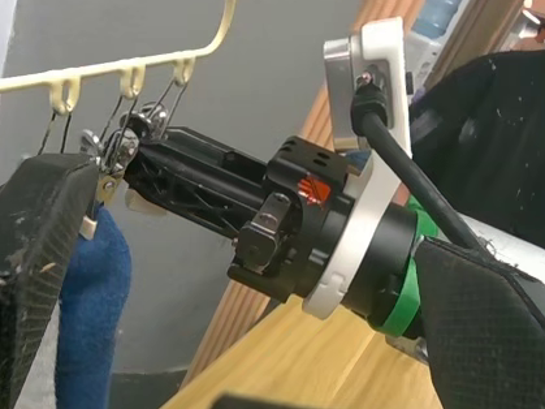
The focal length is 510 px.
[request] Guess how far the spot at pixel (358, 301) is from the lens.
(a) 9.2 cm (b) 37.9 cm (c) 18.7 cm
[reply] (c)
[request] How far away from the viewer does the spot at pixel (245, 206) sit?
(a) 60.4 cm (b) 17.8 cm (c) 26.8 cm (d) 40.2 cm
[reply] (b)
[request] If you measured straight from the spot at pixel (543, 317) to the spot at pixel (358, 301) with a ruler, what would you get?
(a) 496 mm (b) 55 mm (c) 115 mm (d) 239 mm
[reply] (c)
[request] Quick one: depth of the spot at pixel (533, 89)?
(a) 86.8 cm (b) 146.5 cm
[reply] (a)
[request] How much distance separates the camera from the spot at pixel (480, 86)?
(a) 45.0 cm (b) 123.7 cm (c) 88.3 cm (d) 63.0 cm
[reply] (c)
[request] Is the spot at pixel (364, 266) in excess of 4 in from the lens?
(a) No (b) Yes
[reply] (b)
